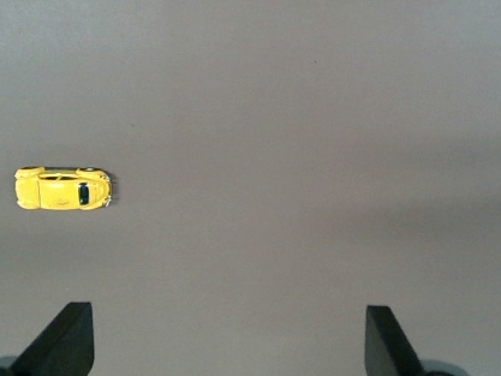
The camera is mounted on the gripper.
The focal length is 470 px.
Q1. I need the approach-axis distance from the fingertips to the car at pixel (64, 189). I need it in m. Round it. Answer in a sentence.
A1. For the fingertips to be even with the car at pixel (64, 189), the arm must advance 0.34 metres.

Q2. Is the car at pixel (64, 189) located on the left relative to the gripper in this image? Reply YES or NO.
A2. YES

